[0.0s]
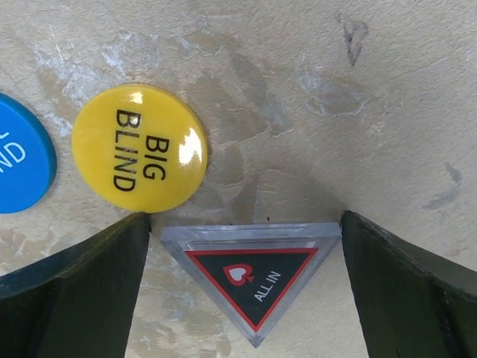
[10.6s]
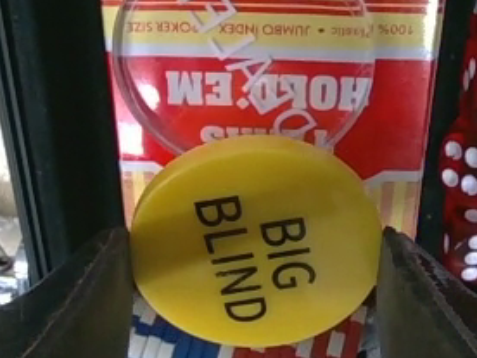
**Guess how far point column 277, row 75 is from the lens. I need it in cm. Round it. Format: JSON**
{"result_cm": 15}

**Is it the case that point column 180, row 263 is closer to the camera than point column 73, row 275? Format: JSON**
{"result": false}

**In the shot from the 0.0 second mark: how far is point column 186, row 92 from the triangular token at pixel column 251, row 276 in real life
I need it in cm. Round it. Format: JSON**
{"result_cm": 8}

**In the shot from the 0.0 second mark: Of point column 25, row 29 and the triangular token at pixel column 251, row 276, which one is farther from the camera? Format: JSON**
{"result": "triangular token at pixel column 251, row 276"}

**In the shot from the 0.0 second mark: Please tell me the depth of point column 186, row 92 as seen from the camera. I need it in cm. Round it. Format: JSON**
{"result_cm": 13}

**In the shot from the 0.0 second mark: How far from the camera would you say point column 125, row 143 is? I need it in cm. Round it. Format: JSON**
{"result_cm": 13}

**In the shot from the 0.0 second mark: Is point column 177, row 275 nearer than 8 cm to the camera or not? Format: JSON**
{"result": false}

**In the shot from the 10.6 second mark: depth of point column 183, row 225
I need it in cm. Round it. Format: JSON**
{"result_cm": 14}

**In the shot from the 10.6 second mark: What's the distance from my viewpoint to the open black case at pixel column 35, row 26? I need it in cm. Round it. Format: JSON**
{"result_cm": 13}

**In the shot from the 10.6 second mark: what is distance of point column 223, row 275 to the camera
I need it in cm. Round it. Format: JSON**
{"result_cm": 14}

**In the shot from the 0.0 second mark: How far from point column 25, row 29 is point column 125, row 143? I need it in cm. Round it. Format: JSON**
{"result_cm": 5}

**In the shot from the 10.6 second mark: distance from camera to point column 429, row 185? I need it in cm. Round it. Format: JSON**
{"result_cm": 16}

